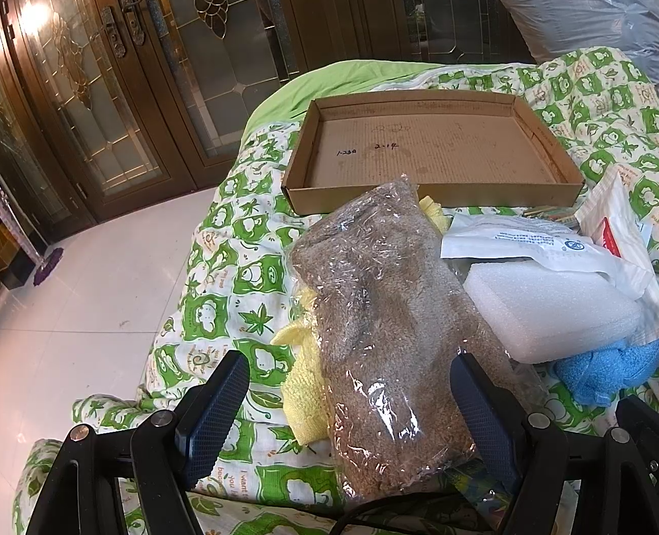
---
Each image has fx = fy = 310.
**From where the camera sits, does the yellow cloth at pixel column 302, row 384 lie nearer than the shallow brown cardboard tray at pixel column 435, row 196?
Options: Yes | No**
Yes

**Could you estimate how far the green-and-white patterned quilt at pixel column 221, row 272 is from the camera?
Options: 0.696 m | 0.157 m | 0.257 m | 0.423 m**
0.257 m

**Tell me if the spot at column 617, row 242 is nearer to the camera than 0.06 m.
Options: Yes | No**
No

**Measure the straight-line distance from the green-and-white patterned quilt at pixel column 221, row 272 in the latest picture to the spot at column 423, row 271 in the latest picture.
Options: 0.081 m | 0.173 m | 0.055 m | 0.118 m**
0.173 m

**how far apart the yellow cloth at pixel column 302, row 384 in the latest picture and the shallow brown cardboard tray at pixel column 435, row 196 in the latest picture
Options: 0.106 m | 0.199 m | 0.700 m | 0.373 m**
0.199 m

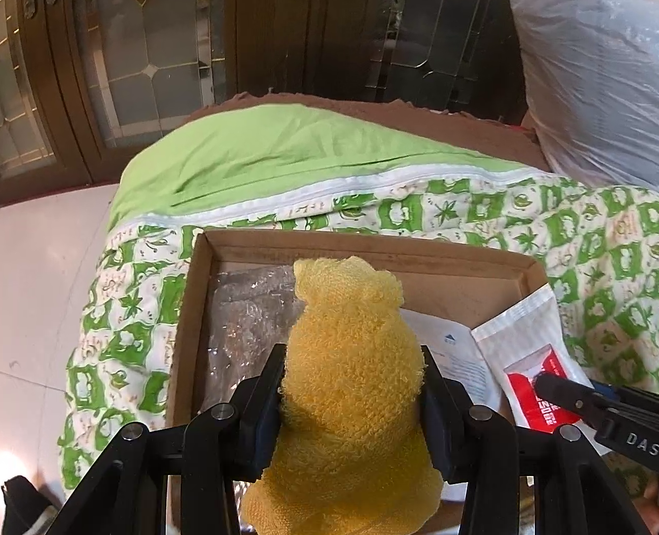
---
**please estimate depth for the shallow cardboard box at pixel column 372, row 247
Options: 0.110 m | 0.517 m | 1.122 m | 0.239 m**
0.239 m

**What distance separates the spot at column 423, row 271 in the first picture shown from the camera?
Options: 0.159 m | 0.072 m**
0.159 m

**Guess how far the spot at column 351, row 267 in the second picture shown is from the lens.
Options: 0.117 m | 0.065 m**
0.117 m

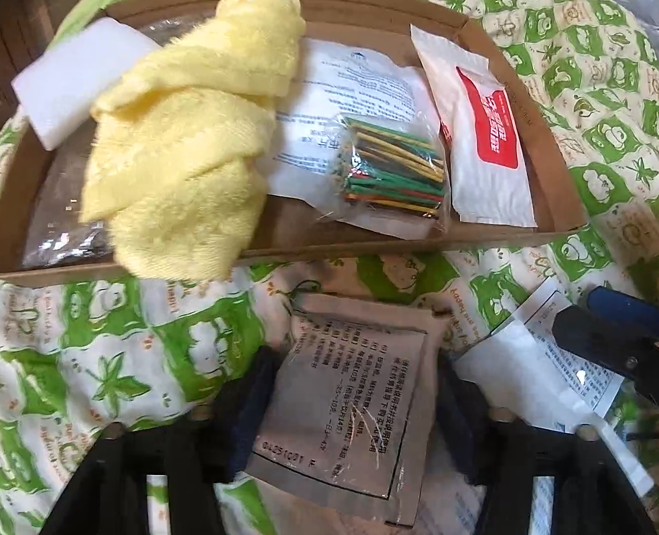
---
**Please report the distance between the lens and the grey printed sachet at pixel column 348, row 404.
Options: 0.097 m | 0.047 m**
0.097 m

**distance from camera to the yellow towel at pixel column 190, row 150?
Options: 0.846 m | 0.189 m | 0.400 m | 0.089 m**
0.089 m

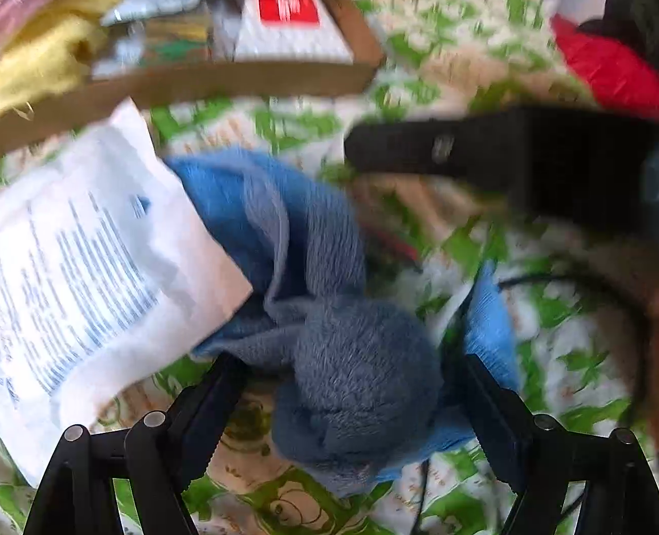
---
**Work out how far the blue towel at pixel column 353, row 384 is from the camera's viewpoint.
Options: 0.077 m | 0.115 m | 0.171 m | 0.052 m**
0.077 m

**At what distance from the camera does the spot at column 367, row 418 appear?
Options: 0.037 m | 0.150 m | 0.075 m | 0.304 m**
0.075 m

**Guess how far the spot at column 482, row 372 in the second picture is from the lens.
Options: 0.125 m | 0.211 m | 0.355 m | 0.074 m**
0.211 m

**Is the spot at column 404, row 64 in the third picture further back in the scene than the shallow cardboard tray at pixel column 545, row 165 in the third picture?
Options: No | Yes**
Yes

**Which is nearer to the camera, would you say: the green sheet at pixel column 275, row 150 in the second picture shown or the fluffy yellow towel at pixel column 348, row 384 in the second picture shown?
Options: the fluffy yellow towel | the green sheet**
the fluffy yellow towel

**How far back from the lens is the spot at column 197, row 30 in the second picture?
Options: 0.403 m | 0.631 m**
0.631 m

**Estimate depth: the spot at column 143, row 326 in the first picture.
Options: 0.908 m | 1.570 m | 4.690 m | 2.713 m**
0.908 m

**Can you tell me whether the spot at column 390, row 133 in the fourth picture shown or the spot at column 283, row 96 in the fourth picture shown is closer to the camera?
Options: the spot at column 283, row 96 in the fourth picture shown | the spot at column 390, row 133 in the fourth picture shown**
the spot at column 390, row 133 in the fourth picture shown

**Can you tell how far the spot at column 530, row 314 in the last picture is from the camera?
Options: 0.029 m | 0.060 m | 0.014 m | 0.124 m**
0.124 m

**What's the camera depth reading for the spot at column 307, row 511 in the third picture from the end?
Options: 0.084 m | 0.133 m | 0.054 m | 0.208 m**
0.084 m

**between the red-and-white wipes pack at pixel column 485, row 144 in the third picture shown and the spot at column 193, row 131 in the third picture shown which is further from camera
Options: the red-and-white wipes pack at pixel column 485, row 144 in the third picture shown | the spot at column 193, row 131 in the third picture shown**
the red-and-white wipes pack at pixel column 485, row 144 in the third picture shown

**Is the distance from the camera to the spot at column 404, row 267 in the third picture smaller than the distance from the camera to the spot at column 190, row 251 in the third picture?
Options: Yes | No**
No

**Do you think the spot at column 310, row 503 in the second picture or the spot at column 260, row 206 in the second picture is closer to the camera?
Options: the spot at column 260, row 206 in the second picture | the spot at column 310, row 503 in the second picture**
the spot at column 310, row 503 in the second picture

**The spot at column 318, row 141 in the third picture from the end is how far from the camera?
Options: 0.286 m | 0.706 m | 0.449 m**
0.286 m

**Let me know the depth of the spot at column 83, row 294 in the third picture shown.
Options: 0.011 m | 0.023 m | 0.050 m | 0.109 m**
0.109 m

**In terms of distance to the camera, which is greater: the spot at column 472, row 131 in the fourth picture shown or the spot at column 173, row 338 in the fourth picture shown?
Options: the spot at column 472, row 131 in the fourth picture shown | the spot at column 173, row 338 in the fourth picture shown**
the spot at column 173, row 338 in the fourth picture shown

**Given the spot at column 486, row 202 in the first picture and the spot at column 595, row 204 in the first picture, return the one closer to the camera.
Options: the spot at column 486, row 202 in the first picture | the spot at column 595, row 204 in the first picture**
the spot at column 595, row 204 in the first picture

